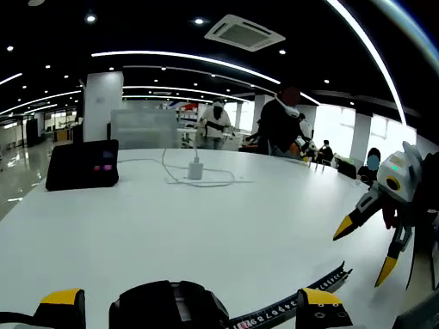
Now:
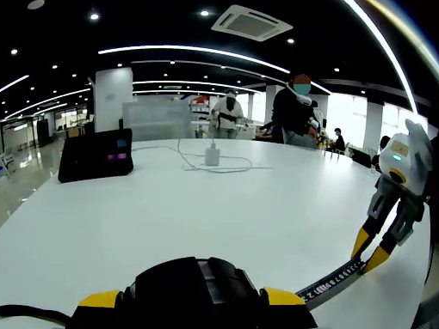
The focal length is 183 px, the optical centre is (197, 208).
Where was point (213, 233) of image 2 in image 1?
[193, 249]
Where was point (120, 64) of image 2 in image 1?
[111, 68]
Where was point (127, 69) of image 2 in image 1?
[119, 73]
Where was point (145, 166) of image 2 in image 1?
[130, 177]
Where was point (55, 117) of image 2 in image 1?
[45, 117]
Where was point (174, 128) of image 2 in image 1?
[161, 135]
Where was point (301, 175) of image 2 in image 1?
[284, 189]
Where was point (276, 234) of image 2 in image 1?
[254, 251]
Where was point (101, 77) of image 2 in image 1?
[92, 80]
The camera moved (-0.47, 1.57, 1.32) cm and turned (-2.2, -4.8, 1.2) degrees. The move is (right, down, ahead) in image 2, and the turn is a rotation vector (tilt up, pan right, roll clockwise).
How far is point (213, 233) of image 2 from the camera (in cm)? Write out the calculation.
Match in image 1: (193, 249)
Lens distortion: small
Without the rotation = (193, 249) rotated by (2.2, 4.8, -1.2) degrees = (209, 242)
Disparity in y = 242 - 233 = 9 px, too small to triangulate
Depth by eye ~ 25.5 cm
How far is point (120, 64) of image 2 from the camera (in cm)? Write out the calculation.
Match in image 1: (111, 68)
Lens distortion: too large to triangulate
Depth by eye ~ 311.5 cm
